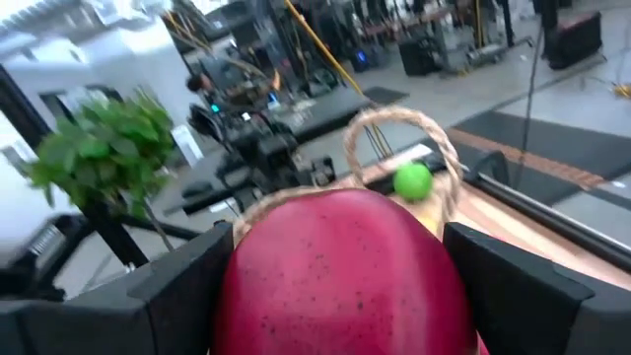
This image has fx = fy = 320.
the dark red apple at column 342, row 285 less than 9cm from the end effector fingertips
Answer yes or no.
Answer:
Yes.
